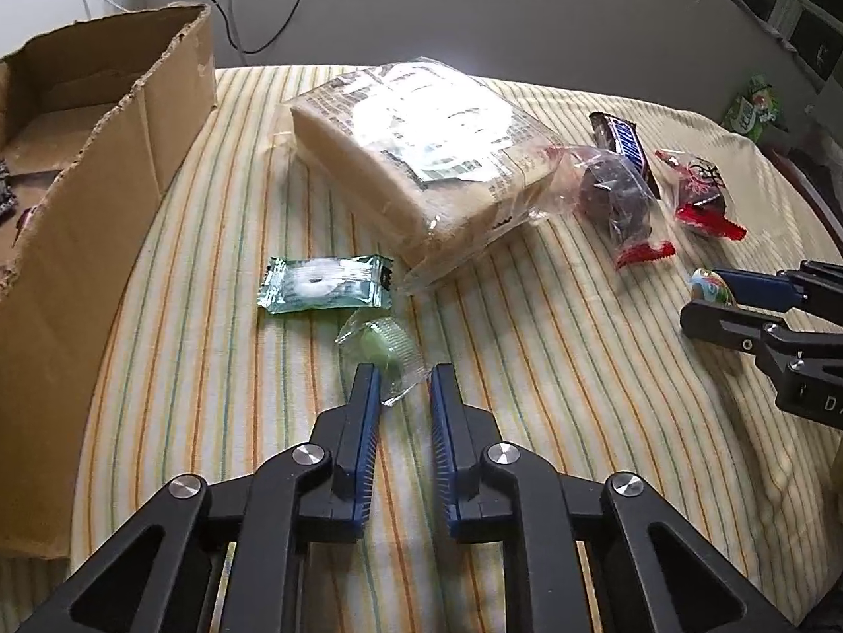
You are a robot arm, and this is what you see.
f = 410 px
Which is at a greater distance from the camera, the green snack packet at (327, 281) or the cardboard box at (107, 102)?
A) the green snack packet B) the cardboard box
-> B
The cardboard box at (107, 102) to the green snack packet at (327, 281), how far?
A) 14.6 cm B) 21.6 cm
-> B
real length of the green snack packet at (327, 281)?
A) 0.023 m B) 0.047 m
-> B
